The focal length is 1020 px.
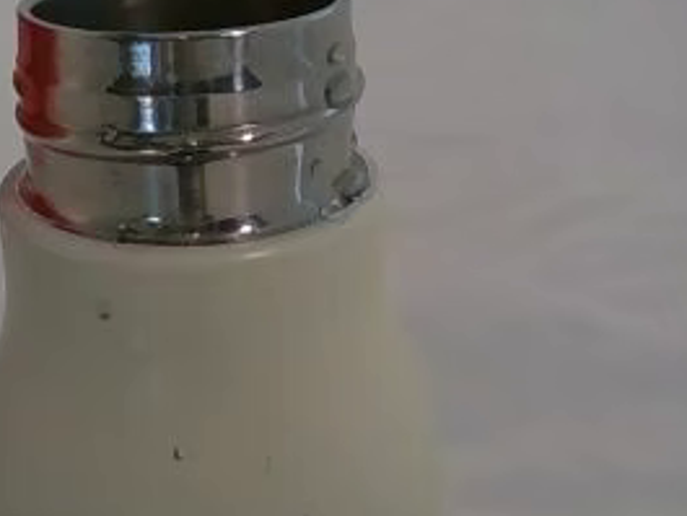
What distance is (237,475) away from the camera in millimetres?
117

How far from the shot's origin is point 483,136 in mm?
500

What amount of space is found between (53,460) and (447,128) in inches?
15.84

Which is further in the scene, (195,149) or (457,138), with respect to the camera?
(457,138)

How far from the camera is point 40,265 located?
0.113m

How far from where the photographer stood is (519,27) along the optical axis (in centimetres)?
50.3

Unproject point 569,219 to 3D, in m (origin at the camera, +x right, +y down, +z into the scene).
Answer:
(0.100, -0.017, 0.489)

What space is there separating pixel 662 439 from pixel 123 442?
39.3 centimetres

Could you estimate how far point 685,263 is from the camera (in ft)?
1.568

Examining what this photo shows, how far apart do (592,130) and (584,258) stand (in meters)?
0.058

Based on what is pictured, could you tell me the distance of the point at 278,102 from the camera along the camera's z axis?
110mm

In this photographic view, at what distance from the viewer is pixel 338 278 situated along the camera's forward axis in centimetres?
11.8

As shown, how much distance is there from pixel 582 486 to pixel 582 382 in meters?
0.046

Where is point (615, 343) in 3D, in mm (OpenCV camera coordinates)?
(119, 39, 478)

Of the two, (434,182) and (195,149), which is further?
(434,182)

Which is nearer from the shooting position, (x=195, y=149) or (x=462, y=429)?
(x=195, y=149)

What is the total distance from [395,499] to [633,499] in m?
0.366

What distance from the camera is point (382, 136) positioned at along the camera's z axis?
0.510 metres

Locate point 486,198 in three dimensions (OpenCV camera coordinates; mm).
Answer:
(64, -27, 496)

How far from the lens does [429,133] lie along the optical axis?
1.657ft
